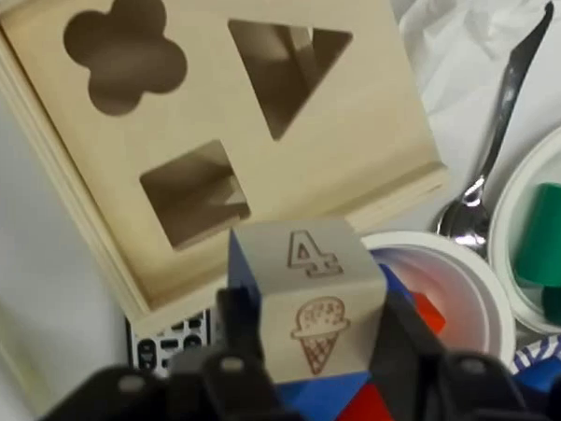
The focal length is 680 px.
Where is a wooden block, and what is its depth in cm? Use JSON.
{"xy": [318, 337], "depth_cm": 15.8}
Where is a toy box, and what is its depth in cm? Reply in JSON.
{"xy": [206, 113], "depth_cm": 26.5}
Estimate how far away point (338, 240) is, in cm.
16.8
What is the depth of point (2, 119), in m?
0.379
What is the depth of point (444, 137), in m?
0.416
